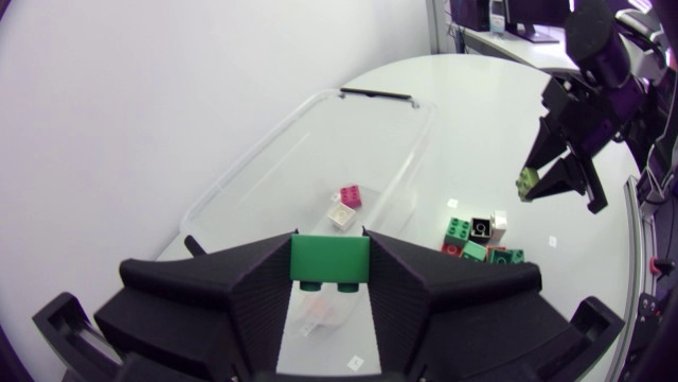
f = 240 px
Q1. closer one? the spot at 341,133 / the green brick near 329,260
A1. The green brick near 329,260.

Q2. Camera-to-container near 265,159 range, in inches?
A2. 11.8 inches.

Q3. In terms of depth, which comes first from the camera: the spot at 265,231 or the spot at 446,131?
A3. The spot at 265,231.

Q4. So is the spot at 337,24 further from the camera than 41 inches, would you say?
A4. No.

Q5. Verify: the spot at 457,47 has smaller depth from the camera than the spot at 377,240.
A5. No.

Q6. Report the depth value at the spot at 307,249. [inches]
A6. 3.6 inches.

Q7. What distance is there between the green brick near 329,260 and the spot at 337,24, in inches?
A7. 30.5 inches.

